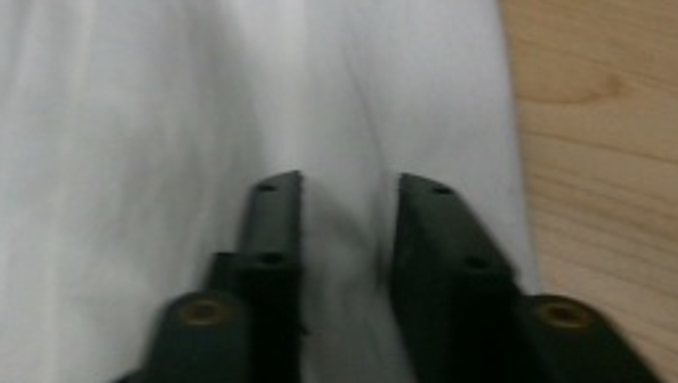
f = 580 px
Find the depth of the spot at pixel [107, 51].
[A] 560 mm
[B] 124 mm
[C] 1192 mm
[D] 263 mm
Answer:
[B] 124 mm
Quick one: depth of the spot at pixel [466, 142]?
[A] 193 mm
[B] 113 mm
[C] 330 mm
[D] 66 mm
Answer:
[B] 113 mm
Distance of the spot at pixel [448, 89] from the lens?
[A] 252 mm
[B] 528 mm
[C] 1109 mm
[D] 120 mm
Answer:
[D] 120 mm
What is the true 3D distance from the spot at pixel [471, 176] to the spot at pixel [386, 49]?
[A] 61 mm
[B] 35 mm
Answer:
[B] 35 mm
